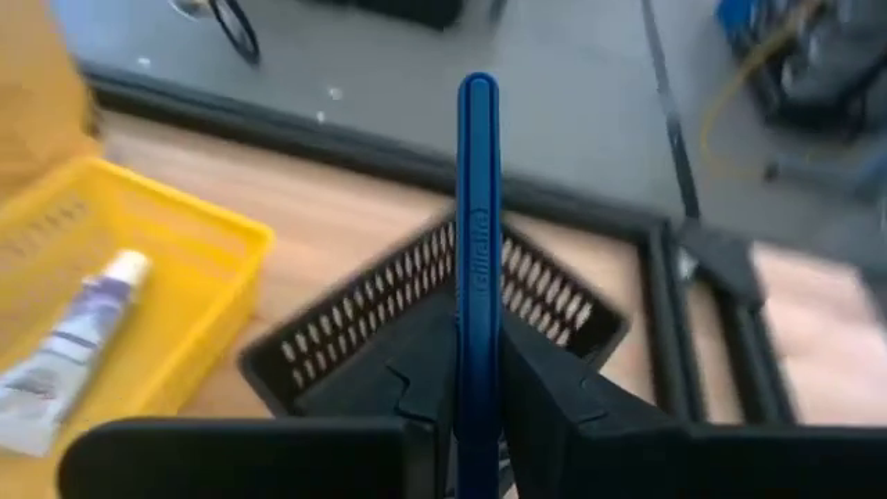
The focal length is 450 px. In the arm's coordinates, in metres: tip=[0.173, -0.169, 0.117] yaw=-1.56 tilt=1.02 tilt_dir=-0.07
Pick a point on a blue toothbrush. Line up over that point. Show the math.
Blue toothbrush: at (478, 230)
Going straight down, the gripper lands at: (483, 329)
Gap right in the picture: about -0.006 m
Gap up in the picture: about 0.011 m
Picture right, in the arm's axes = (cos(yaw), sin(yaw)) = (cos(-1.56), sin(-1.56)) = (0.011, -1.000)
Picture up, in the arm's axes = (-sin(yaw), cos(yaw)) = (1.000, 0.011)
Move = gap right * picture right + gap up * picture up = -0.006 * (0.011, -1.000) + 0.011 * (1.000, 0.011) = (0.011, 0.006) m
New position = tip + move = (0.173, -0.169) + (0.011, 0.006) = (0.184, -0.163) m
Length of the move = sqrt(0.011^2 + 0.006^2) = 0.013 m
Lined up already (within 0.02 m)? 0.013 < 0.02, so yes
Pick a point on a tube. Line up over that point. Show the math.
Tube: at (45, 383)
Going straight down, the gripper lands at: (483, 329)
Gap right in the picture: about -0.173 m
Gap up in the picture: about 0.022 m (measured parallel to the ground, though from here the point appears below the landing spot)
Picture right, in the arm's axes = (cos(yaw), sin(yaw)) = (cos(-1.56), sin(-1.56)) = (0.011, -1.000)
Picture up, in the arm's axes = (-sin(yaw), cos(yaw)) = (1.000, 0.011)
Move = gap right * picture right + gap up * picture up = -0.173 * (0.011, -1.000) + 0.022 * (1.000, 0.011) = (0.020, 0.173) m
New position = tip + move = (0.173, -0.169) + (0.020, 0.173) = (0.193, 0.004) m
Length of the move = sqrt(0.020^2 + 0.173^2) = 0.174 m
Lined up already (within 0.02 m)? 0.174 >= 0.02, so no
